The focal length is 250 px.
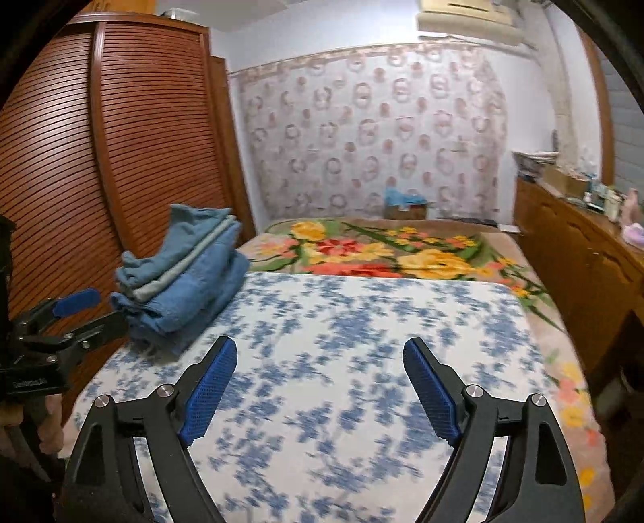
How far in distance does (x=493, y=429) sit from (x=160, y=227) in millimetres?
1131

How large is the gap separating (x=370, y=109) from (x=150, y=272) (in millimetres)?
1959

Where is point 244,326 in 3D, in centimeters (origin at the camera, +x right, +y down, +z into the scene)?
(-12.6, 8.1, 41.6)

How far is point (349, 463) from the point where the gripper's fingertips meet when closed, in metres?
0.172

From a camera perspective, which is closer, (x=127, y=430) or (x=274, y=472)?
(x=127, y=430)

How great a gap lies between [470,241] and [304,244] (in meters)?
0.834

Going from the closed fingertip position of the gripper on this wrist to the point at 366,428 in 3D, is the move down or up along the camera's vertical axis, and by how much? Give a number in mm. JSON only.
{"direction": "down", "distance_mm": 127}

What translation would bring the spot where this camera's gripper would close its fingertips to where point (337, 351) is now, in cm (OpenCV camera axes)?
(2.5, 6.5, 21.6)

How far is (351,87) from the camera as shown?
5.116ft

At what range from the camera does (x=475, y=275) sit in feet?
2.826

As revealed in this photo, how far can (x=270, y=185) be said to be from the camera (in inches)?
87.73

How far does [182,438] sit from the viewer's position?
6.3 centimetres

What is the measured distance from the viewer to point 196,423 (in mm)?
75

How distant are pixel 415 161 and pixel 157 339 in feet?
6.561

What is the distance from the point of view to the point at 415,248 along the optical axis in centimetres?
108.3

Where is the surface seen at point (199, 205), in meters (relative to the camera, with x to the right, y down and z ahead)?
(-0.586, -0.360, 1.111)

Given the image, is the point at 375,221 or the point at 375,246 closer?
the point at 375,246

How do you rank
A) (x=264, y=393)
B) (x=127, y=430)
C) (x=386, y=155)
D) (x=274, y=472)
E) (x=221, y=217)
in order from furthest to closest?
(x=386, y=155) → (x=221, y=217) → (x=264, y=393) → (x=274, y=472) → (x=127, y=430)

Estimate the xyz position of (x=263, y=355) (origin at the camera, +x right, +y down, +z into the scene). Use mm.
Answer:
(-81, 112, 354)

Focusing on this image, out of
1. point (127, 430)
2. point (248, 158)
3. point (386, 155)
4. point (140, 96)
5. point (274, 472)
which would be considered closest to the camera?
point (127, 430)

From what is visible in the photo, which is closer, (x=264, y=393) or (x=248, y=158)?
(x=264, y=393)

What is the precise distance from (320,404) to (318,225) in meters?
1.207

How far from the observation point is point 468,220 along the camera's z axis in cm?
175.5

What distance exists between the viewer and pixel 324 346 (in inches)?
13.98

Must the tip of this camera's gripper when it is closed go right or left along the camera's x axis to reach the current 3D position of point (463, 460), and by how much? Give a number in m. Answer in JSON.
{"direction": "right", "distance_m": 0.040}

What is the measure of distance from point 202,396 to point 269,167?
234.7 cm

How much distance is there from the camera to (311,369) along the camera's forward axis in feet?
1.061
